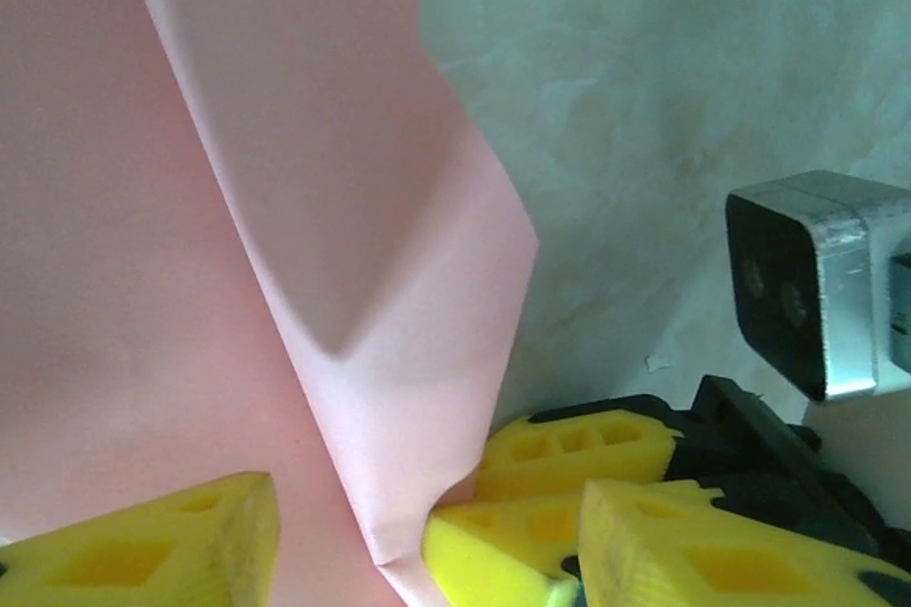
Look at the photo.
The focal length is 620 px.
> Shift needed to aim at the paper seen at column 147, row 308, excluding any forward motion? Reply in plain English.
The offset is 5 cm to the left and 2 cm up.
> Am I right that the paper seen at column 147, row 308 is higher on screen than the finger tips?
Yes.
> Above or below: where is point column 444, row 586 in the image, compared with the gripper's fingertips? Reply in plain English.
In the image, point column 444, row 586 is below the gripper's fingertips.
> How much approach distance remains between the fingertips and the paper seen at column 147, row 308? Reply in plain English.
3 cm ahead.
